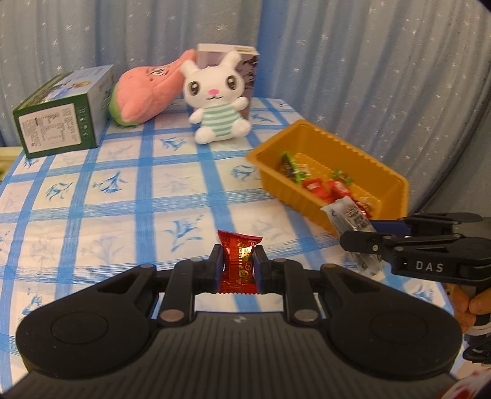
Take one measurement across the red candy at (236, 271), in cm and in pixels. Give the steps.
Physical size ≈ 4.0 cm
Edge pixels: (234, 293), (240, 233)
Size in the image = sqrt((240 - 234)^2 + (293 - 233)^2) = 60 px
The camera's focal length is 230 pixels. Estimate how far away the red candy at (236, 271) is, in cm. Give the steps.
Depth = focal length * physical size / size in the image = 230 * 4.0 / 60 = 15.3 cm
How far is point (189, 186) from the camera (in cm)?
37.7
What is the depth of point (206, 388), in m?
0.035
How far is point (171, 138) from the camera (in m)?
0.471
